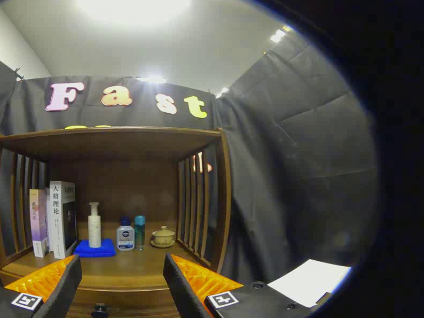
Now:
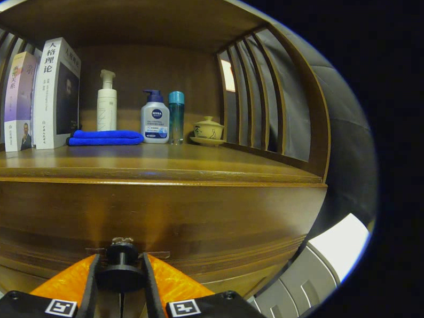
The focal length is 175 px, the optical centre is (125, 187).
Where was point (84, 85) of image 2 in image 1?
[79, 202]
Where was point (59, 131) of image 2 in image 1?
[67, 247]
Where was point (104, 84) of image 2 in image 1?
[92, 212]
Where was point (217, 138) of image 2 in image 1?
[168, 243]
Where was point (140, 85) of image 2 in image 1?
[117, 202]
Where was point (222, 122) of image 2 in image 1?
[177, 224]
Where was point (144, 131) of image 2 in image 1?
[118, 245]
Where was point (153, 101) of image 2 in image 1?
[123, 225]
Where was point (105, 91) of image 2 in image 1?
[92, 218]
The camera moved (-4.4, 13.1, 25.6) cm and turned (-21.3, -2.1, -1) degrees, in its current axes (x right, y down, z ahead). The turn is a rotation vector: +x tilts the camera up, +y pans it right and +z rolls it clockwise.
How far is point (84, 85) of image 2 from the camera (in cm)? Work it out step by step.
Match in image 1: (79, 202)
Lens distortion: too large to triangulate
Estimated depth ≈ 39.1 cm
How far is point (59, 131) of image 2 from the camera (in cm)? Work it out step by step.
Match in image 1: (67, 247)
Lens distortion: too large to triangulate
Estimated depth ≈ 27.6 cm
